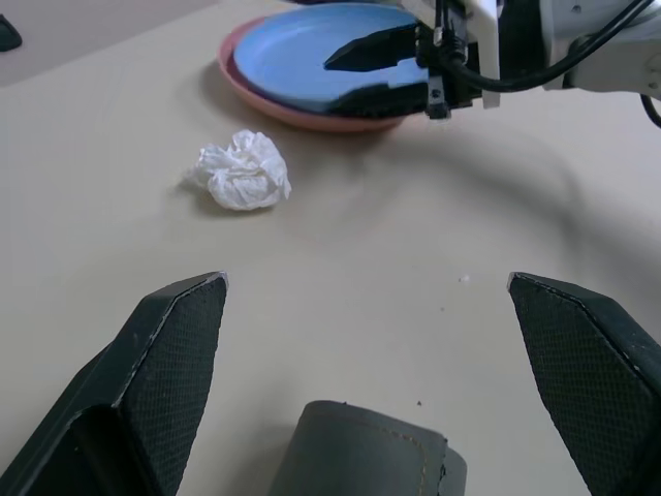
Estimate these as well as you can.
Which of the spot at <160, 215> and the salmon pink plate at <300, 110> is at the greater distance from the camera? the salmon pink plate at <300, 110>
Find the real distance, not the image one, between the spot at <397, 61> and the salmon pink plate at <300, 110>. Answer in metres. around 0.081 metres
I want to know how far the spot at <447, 198> is from the camera. Answer in metres. around 0.290 metres
quick q: the spot at <397, 61> under 0.4 metres from the cam? yes
Find the distance between the spot at <179, 344> and the camera. Answer in metres. around 0.073 metres
